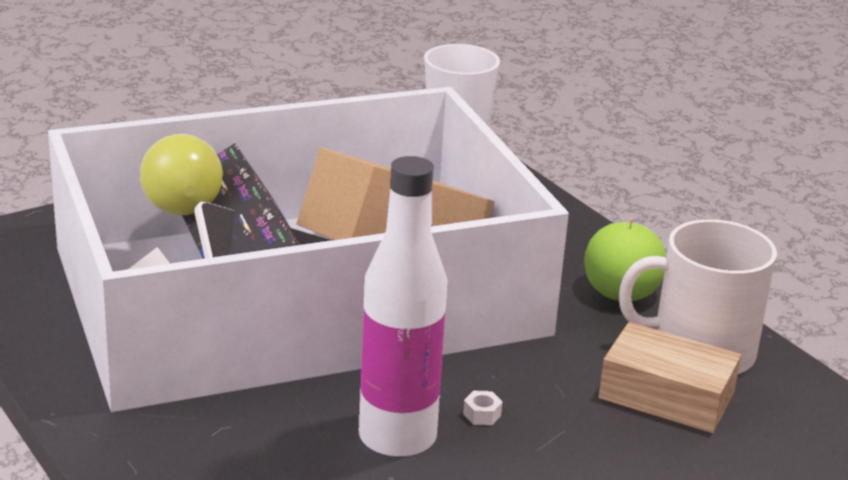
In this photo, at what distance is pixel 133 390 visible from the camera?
1153 mm

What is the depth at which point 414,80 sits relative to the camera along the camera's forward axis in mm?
3703

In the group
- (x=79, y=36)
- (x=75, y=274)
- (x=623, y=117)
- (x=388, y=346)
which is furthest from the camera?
(x=79, y=36)

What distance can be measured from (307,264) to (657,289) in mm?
365

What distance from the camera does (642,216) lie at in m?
3.149

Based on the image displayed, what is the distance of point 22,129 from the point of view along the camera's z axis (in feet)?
10.999

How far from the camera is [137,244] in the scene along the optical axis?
1373 millimetres

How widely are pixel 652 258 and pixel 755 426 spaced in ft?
0.522

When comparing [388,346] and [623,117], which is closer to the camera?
[388,346]

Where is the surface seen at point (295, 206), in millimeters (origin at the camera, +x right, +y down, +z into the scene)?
(-123, -32, 1423)

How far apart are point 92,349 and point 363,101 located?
354mm

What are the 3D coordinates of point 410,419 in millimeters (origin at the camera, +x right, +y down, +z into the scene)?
(-10, 134, 1111)

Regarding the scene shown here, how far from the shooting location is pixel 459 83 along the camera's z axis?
1.498 metres

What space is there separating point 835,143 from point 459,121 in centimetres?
231.5

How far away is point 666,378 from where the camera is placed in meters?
1.169

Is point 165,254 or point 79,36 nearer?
point 165,254

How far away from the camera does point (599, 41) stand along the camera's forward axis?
3.990m
